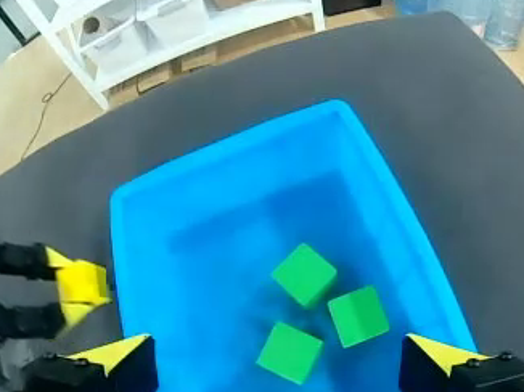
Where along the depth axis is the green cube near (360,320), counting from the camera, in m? 0.187
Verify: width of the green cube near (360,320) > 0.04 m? no
